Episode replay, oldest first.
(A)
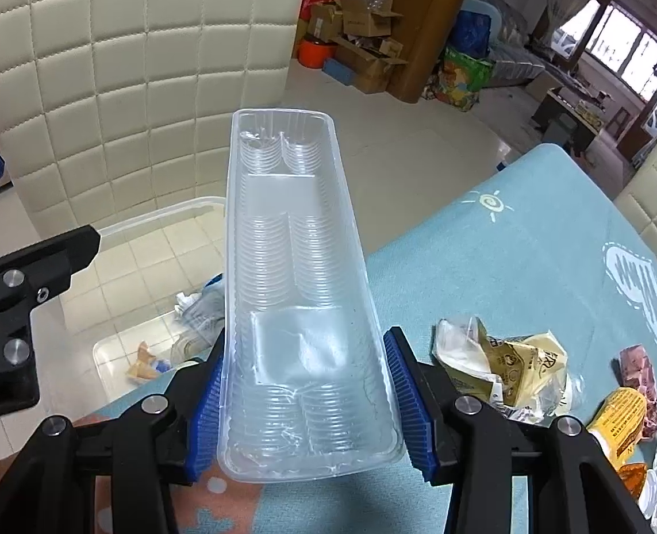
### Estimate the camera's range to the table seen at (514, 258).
231 millimeters

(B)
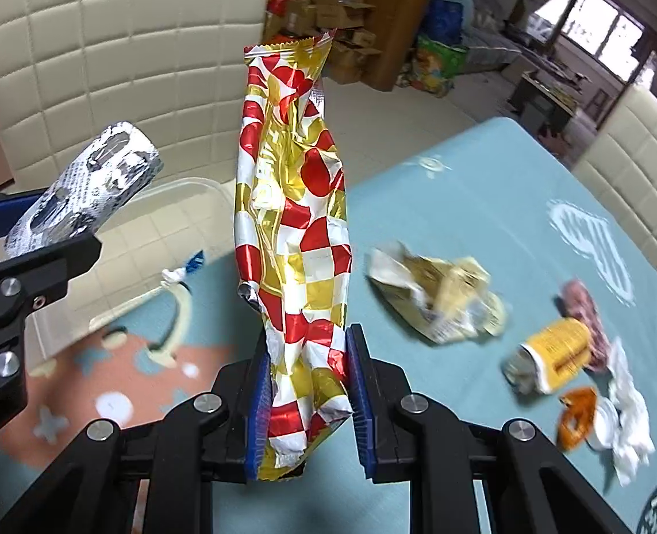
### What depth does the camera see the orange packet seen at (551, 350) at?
191 millimeters

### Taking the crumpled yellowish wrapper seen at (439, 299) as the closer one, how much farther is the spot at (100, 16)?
79 millimeters

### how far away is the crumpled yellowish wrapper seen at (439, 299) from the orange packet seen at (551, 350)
91 millimeters

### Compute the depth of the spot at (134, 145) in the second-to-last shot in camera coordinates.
380 millimeters

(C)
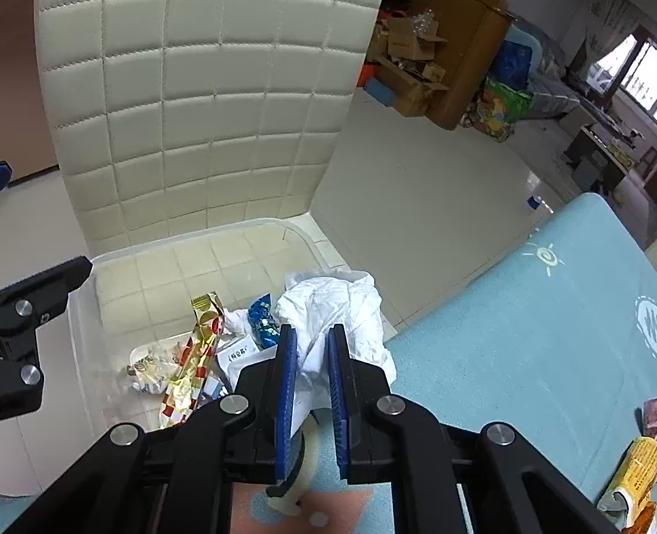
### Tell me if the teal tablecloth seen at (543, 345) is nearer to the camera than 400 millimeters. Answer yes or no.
Yes

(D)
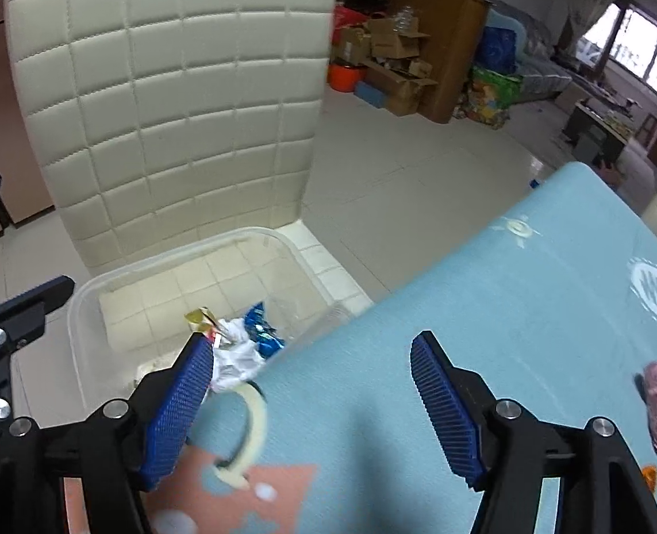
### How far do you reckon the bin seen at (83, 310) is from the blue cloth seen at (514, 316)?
394 millimeters

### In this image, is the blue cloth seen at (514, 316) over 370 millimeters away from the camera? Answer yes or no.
No

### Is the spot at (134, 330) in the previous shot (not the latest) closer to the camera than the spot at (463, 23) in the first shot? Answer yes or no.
Yes

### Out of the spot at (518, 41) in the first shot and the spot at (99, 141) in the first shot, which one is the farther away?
The spot at (518, 41) in the first shot

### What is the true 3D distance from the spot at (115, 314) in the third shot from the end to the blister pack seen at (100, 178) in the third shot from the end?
414 millimeters

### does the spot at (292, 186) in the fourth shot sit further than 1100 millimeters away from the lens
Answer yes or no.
No

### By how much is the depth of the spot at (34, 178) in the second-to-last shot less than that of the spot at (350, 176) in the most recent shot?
526 millimeters

